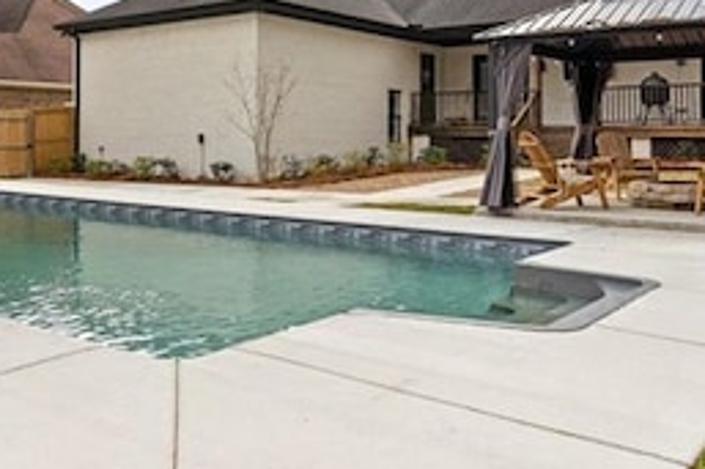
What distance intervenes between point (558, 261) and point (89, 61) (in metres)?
15.0

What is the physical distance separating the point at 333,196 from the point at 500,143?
404 cm

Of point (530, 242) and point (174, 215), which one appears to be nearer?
point (530, 242)

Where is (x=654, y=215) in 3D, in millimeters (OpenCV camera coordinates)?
(3768, -296, 10755)

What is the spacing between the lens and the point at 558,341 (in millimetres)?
4867

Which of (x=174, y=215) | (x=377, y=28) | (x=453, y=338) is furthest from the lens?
(x=377, y=28)

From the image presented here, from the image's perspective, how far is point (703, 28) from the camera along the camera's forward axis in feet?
35.3

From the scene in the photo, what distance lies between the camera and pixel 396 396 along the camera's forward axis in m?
3.85

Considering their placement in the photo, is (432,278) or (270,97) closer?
(432,278)

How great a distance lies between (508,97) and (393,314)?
6.33 metres

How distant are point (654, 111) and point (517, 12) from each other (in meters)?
4.02

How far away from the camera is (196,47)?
1749cm

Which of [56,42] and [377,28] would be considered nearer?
[377,28]

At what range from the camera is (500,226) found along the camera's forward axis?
10032 mm

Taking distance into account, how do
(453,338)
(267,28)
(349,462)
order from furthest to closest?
(267,28)
(453,338)
(349,462)

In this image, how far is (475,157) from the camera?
69.9 ft

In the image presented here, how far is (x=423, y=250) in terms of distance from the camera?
9.50 metres

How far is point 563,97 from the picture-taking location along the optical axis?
20537 mm

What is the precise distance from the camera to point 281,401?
12.2ft

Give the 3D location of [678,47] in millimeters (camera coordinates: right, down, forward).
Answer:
(5271, -3103, 13612)

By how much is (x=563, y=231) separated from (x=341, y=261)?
2.67 metres

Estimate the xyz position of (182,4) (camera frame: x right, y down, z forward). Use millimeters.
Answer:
(-3882, -5239, 17609)

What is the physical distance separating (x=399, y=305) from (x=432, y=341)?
2.21 meters
